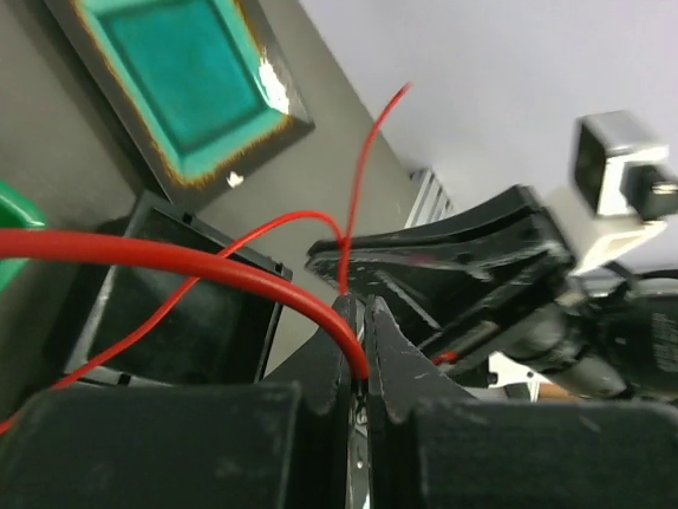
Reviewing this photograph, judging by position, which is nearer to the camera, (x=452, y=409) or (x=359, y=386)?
(x=452, y=409)

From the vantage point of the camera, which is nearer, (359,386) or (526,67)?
(359,386)

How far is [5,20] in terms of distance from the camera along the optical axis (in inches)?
12.60

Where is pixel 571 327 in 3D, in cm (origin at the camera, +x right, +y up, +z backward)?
(13.0, -4.1, -25.2)

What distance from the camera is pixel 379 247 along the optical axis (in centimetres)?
24.5

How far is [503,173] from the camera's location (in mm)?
686

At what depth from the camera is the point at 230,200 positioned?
1.474 feet

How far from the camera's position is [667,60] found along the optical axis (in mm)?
476

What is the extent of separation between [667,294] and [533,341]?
7.3cm

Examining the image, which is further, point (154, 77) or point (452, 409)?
point (154, 77)

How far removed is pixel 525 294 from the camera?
0.229 metres

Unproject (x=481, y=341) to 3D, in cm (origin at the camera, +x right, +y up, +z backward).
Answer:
(7.5, -4.6, -24.1)

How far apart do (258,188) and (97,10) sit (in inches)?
7.80

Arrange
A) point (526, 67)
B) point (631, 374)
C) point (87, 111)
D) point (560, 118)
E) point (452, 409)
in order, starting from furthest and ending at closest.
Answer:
point (560, 118)
point (526, 67)
point (87, 111)
point (631, 374)
point (452, 409)

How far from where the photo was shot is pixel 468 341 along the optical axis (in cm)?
24.2

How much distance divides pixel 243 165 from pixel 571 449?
1.413 feet

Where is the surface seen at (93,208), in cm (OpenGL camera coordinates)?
(-18.5, 3.5, -35.4)

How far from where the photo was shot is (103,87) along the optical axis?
33.9 centimetres

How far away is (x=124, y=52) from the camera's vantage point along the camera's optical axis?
36.8 centimetres

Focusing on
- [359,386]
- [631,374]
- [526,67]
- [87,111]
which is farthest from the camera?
[526,67]

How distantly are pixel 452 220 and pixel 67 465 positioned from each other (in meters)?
0.238

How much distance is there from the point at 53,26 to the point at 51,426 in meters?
0.404

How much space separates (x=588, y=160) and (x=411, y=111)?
0.465 m
